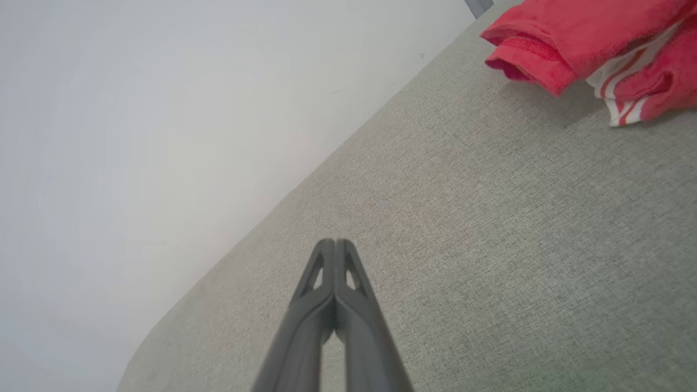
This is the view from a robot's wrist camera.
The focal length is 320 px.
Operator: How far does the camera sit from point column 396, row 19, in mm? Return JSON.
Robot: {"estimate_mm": 524}
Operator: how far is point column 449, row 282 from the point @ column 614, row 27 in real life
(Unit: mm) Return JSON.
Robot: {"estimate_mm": 152}
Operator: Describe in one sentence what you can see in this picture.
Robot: A closed grey gripper points out over a grey textured surface with a pale area beyond its edge, and some crumpled red cloth with a white, red-striped part lies at the upper right.
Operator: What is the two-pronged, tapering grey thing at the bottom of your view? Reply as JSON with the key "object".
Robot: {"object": "your gripper"}
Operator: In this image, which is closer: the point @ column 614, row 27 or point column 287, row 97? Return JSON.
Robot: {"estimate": "point @ column 614, row 27"}
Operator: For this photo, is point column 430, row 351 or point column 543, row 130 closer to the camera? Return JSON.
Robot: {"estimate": "point column 430, row 351"}
